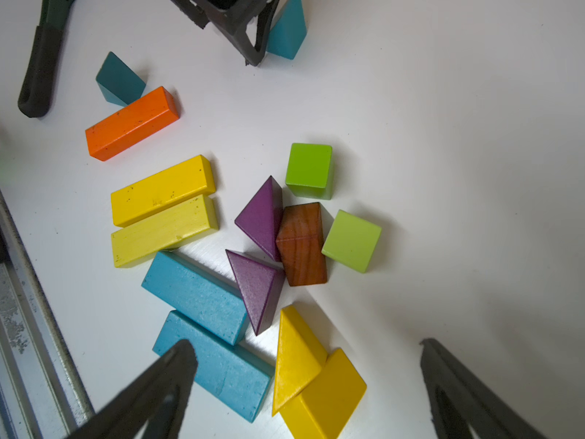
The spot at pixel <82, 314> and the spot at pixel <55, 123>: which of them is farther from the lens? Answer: spot at pixel <55, 123>
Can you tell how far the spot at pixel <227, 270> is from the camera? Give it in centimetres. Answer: 20.2
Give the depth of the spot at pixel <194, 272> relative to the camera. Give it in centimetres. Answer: 19.3
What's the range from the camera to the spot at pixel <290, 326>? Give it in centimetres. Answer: 15.6
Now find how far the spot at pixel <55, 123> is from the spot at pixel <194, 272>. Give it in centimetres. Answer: 23.8
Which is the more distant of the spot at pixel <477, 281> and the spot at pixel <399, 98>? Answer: spot at pixel <399, 98>
